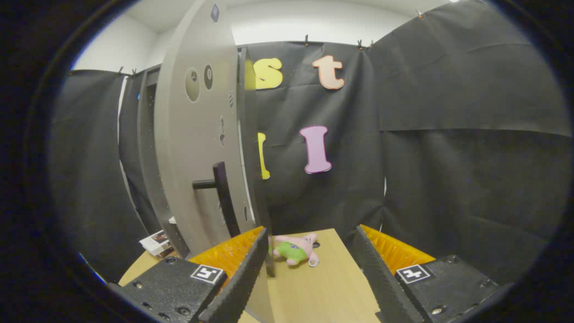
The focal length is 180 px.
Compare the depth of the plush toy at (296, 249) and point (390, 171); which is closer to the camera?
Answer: the plush toy at (296, 249)
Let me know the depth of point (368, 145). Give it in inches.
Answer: approximately 42.3 in
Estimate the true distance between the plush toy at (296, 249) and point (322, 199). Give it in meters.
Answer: approximately 0.483 m
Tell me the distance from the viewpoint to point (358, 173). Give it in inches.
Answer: approximately 43.2 in
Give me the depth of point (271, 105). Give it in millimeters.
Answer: approximately 1053 mm
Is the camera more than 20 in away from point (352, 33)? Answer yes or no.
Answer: yes
